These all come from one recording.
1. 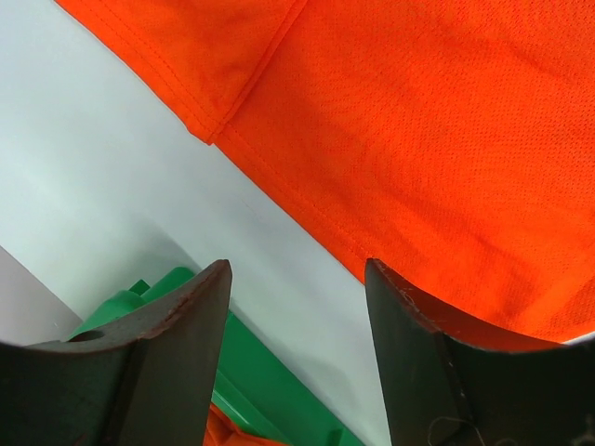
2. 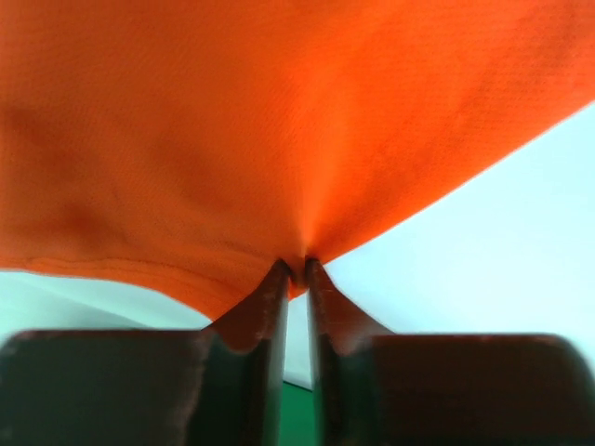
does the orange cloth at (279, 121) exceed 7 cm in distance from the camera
Yes.
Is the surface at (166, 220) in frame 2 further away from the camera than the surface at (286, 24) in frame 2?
Yes.
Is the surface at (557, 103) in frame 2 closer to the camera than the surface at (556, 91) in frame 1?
Yes.
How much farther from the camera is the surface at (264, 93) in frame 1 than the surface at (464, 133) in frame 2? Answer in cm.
7.1 cm.
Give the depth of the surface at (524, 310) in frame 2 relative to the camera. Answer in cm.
16.3 cm.
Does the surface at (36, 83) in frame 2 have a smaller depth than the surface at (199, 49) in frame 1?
Yes.
